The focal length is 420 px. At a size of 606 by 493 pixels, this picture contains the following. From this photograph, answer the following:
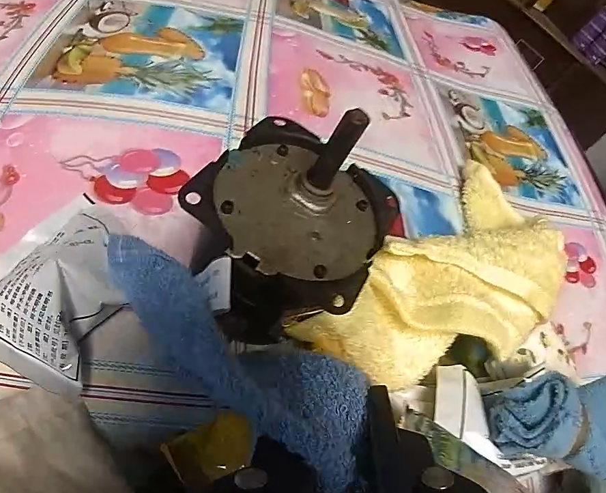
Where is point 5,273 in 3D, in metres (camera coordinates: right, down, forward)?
(-0.114, 0.006, 0.131)

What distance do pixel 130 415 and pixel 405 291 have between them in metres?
0.11

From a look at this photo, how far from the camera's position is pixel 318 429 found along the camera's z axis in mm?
97

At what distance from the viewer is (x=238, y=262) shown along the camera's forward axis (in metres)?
0.12

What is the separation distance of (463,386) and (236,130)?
0.17 meters

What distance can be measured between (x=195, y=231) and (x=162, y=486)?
106 mm

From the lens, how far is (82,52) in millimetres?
221

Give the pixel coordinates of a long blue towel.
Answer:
(237, 356)

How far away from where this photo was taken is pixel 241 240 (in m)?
0.12

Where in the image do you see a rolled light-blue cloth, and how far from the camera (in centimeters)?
(535,412), 13.2 centimeters

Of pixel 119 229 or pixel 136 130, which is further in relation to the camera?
pixel 136 130

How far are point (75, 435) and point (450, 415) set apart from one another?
14.0 centimetres

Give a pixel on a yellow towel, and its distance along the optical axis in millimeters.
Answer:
(455, 289), 162 millimeters

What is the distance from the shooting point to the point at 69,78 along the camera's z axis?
0.21 m

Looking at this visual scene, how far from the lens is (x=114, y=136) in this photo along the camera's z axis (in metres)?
0.20

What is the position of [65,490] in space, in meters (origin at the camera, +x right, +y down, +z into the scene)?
(-0.077, 0.072, 0.100)

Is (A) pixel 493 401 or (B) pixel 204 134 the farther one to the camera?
(B) pixel 204 134

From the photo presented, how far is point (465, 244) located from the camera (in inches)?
6.93

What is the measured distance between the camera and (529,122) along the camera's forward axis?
355mm

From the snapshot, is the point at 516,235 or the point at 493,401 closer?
the point at 493,401

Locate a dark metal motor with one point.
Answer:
[298, 220]
